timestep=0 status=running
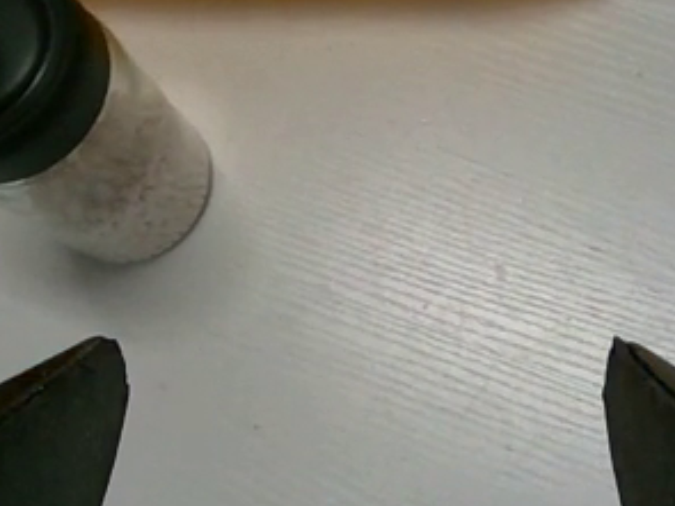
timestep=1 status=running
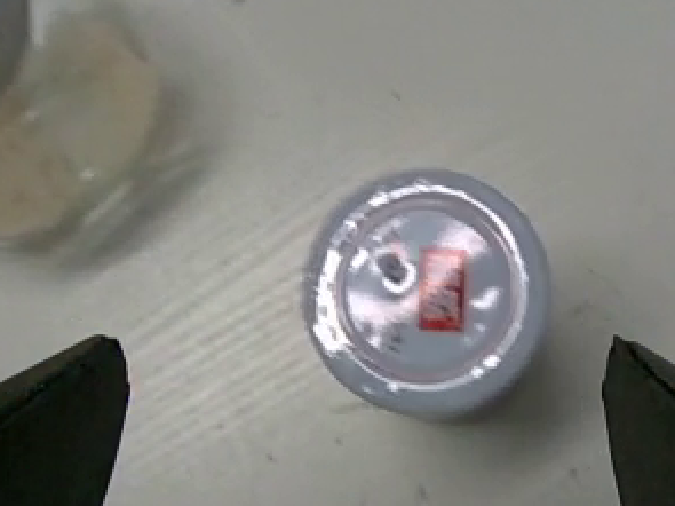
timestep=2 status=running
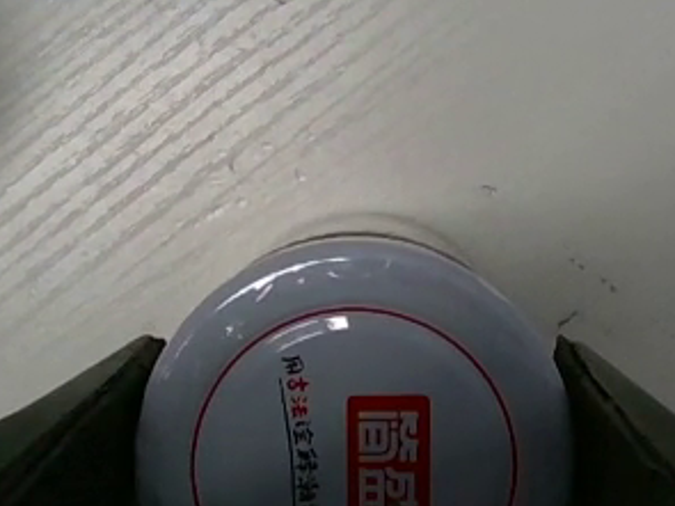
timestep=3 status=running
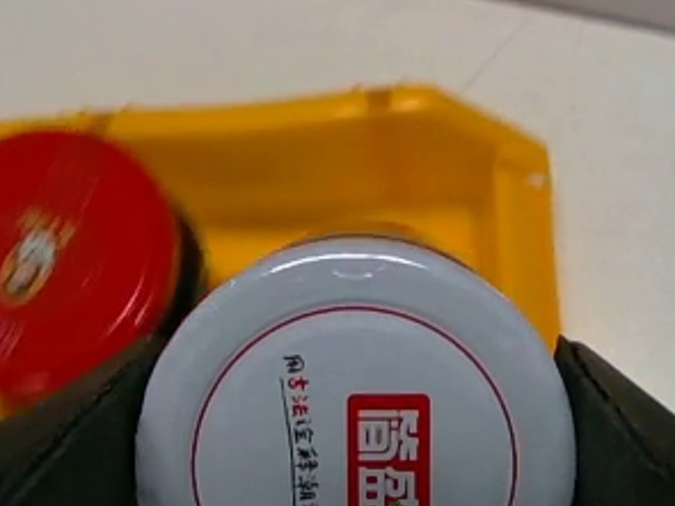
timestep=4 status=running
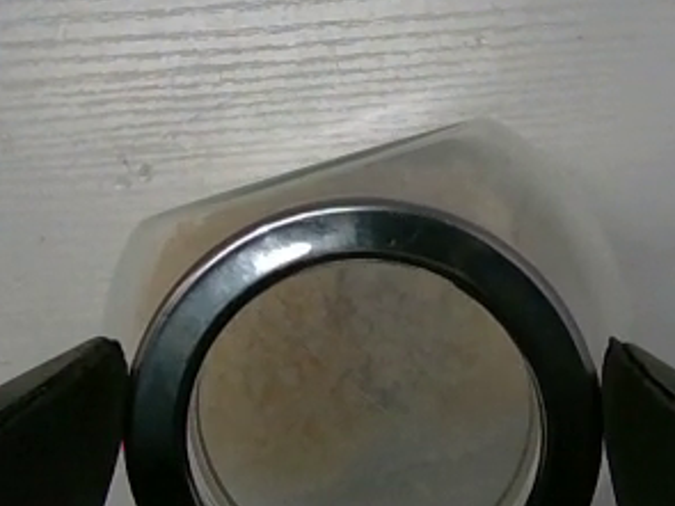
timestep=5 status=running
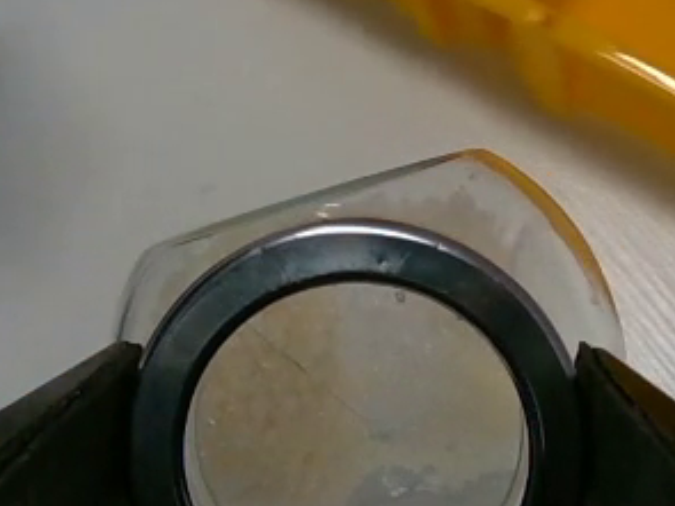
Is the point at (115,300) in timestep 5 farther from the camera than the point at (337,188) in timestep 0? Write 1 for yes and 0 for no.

1

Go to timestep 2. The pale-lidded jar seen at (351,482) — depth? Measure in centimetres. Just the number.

11.7

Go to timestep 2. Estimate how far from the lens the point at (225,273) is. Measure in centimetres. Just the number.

21.5

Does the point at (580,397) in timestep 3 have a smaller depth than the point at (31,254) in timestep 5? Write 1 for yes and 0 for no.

1

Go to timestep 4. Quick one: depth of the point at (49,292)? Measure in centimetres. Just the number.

23.3

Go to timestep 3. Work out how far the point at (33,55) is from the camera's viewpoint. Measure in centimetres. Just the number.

39.1

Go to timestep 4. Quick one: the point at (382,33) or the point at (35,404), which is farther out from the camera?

point at (382,33)

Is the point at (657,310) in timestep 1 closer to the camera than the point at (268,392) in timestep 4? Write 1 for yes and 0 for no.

0

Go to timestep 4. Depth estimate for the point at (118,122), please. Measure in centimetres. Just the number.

22.8

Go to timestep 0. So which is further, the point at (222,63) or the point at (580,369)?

point at (222,63)

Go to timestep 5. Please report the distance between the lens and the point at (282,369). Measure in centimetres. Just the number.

13.7

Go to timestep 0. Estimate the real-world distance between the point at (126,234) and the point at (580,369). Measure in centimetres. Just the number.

16.2

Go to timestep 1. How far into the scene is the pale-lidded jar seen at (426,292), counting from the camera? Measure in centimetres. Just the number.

22.0

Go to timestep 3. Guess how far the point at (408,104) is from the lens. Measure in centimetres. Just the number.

27.5

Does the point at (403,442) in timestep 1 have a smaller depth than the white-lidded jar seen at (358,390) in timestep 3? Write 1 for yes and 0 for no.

0

